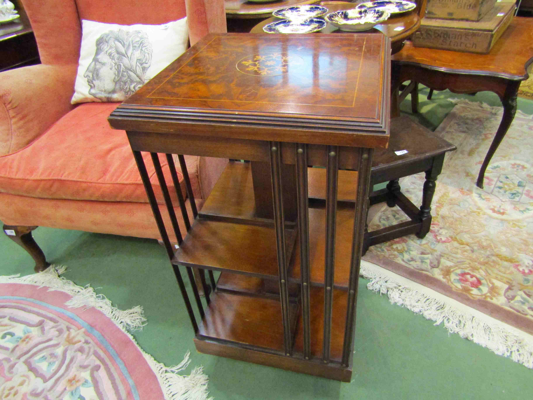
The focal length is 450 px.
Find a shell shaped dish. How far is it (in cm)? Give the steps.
Pixel: (357, 18)
Endpoints: (326, 20), (390, 15)
Size in pixels = sqrt((390 - 326)^2 + (20 - 15)^2) = 64 px
True size: about 22.5 cm
Depth = focal length * true size / size in pixels = 450 * 22.5 / 64 = 158.2 cm
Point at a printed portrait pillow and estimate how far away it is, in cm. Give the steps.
Pixel: (124, 58)
Endpoints: (75, 80), (186, 28)
Size in pixels = sqrt((186 - 75)^2 + (80 - 28)^2) = 123 px
True size: about 43.3 cm
Depth = focal length * true size / size in pixels = 450 * 43.3 / 123 = 158.4 cm
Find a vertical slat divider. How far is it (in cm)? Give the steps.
Pixel: (356, 249)
Endpoints: (345, 366), (367, 148)
Size in pixels = sqrt((367 - 345)^2 + (366 - 148)^2) = 219 px
True size: about 44.0 cm
Depth = focal length * true size / size in pixels = 450 * 44.0 / 219 = 90.4 cm
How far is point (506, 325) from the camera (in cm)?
132.0
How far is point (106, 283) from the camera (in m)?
1.582
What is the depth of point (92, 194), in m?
1.365
